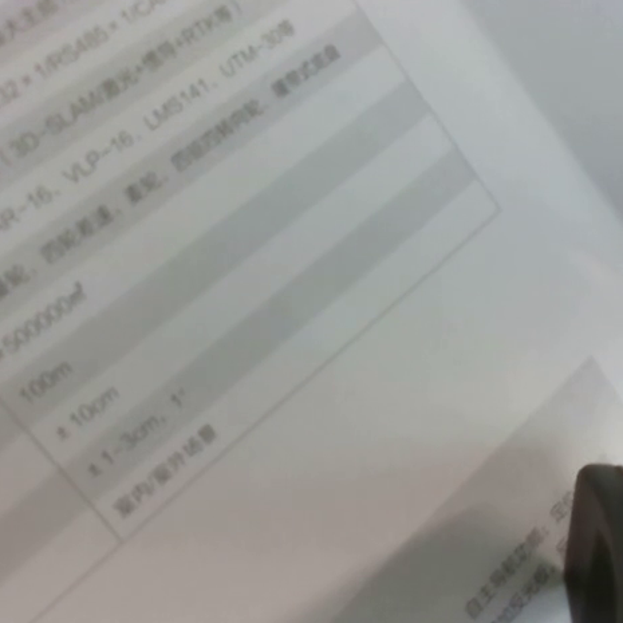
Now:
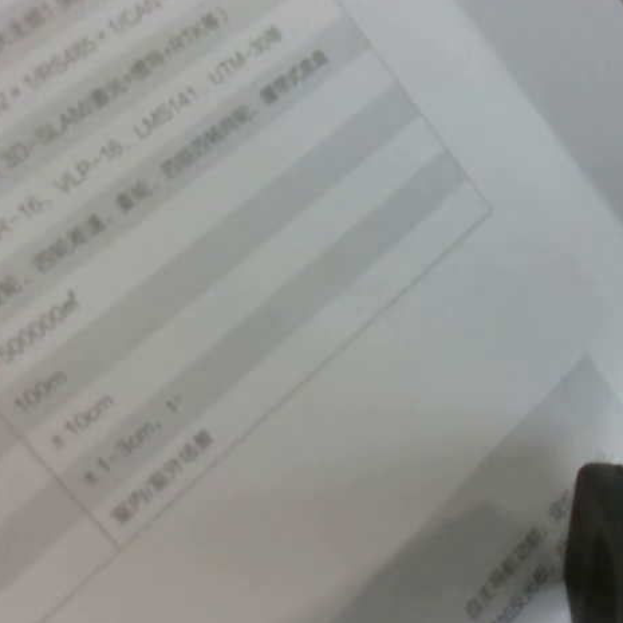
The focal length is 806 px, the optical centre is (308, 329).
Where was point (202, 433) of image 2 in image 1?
[207, 427]
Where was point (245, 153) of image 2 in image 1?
[255, 147]
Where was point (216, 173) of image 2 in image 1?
[225, 167]
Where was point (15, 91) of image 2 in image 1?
[26, 80]
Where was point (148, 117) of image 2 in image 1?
[158, 109]
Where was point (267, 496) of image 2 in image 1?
[270, 492]
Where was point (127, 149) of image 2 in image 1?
[138, 141]
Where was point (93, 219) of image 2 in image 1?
[101, 210]
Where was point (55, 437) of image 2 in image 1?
[60, 428]
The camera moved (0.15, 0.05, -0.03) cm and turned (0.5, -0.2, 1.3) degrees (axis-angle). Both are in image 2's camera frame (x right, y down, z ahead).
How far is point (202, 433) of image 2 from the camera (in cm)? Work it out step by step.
Match in image 1: (207, 427)
Lens distortion: small
With the camera's turn undone = (207, 427) rotated by (-0.5, 0.2, -1.3) degrees = (212, 436)
Parallax in x = 212 - 202 = 10 px
Pixels from centre = 212 - 308 = -96 px
Depth = (focal length * move right - pixels from centre * move ahead) / parallax = (806 * 0.15 - (-96) * (-0.03)) / 10 = (120.9 - 2.88) / 10 = 118.02 / 10 = 11.8 cm
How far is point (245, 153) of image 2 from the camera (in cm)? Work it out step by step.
Match in image 1: (255, 147)
Lens distortion: small
With the camera's turn undone = (255, 147) rotated by (-0.5, 0.2, -1.3) degrees = (254, 156)
Parallax in x = 254 - 245 = 9 px, too small to triangulate
Estimated depth: about 12.8 cm
